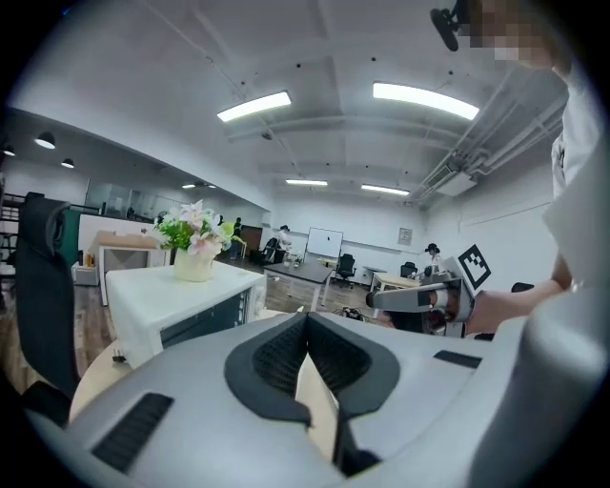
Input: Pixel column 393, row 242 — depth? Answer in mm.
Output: 4309 millimetres or so.
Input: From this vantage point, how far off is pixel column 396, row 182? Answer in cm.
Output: 348.4 centimetres, roughly.
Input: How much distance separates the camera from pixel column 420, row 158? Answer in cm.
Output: Looks like 238.7 centimetres.
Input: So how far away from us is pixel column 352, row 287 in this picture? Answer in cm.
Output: About 424.8 centimetres from the camera.
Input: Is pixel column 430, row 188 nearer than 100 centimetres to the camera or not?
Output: No
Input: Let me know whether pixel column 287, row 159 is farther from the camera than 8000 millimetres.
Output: No
